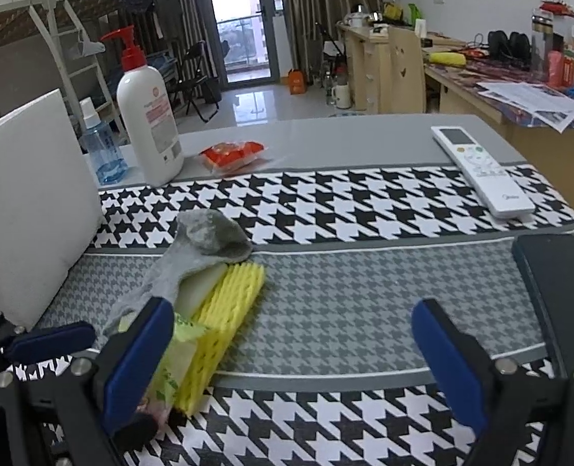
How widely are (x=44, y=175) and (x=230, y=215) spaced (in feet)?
0.614

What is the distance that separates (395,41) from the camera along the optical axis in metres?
0.927

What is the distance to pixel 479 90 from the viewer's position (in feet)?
1.790

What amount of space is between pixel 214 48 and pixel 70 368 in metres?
4.036

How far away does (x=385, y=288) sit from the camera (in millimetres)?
209

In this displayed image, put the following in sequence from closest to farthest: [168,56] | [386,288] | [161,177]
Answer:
[386,288], [161,177], [168,56]

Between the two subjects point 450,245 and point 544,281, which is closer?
point 544,281

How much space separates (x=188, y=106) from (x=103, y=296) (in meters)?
3.341

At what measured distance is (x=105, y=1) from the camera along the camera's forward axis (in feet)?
6.297

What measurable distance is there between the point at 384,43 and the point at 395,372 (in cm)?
170.4

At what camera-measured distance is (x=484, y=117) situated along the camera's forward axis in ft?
1.712

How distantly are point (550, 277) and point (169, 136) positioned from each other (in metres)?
0.415

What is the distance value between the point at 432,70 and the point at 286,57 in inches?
124.43

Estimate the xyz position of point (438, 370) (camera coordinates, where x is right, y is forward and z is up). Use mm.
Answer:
(49, 87, -46)

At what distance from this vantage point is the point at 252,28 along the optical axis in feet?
10.518

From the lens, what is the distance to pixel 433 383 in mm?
150

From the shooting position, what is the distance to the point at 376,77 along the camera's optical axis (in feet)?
5.140

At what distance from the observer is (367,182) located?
0.310 metres

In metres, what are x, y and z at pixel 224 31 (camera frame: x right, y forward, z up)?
(-0.788, 3.226, 2.468)

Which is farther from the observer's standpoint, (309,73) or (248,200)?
(309,73)

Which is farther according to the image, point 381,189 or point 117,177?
point 117,177

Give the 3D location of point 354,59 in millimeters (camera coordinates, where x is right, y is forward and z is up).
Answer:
(541, 2192, 1379)

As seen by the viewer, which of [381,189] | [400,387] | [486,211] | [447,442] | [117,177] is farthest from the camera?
[117,177]
